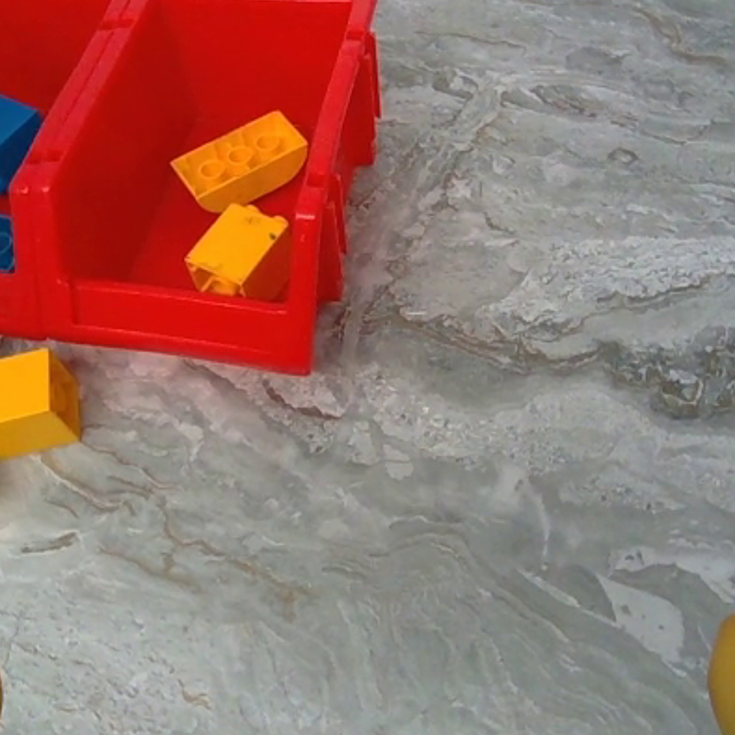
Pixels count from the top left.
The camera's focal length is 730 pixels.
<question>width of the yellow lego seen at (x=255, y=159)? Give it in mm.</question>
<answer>37 millimetres</answer>
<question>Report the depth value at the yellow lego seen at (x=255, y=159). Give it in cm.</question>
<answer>36.8 centimetres</answer>
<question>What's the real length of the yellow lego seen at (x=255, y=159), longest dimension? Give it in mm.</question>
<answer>63 millimetres</answer>
